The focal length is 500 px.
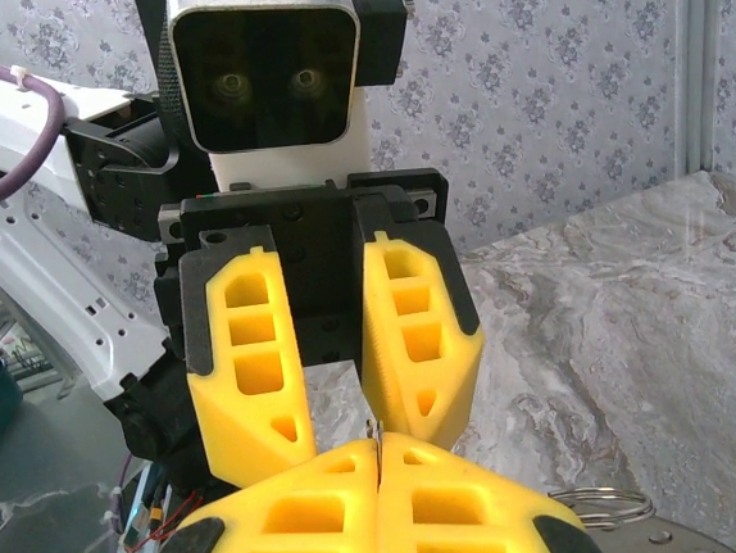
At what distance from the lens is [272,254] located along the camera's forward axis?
0.136m

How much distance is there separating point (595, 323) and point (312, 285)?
45.2 cm

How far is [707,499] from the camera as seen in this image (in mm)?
350

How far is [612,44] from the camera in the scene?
2.289 feet

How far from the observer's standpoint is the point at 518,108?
0.717 meters

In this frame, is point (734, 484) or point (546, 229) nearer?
point (734, 484)

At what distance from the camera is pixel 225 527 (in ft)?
0.205

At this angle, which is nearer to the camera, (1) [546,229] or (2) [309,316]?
(2) [309,316]

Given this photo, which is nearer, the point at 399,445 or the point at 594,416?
the point at 399,445

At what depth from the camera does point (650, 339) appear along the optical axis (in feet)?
1.612

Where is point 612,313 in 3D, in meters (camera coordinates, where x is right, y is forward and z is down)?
(0.265, 0.539, 0.040)

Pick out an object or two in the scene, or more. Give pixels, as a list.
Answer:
- keyring (373, 429)

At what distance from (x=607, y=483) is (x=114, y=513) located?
462mm

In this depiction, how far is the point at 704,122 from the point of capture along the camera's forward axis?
0.743 m

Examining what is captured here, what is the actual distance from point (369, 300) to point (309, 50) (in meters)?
0.065

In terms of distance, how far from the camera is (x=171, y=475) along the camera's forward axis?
0.474 m

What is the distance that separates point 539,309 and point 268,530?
0.554 m

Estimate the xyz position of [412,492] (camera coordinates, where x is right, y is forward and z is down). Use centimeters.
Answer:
(0.6, 7.0, 3.0)
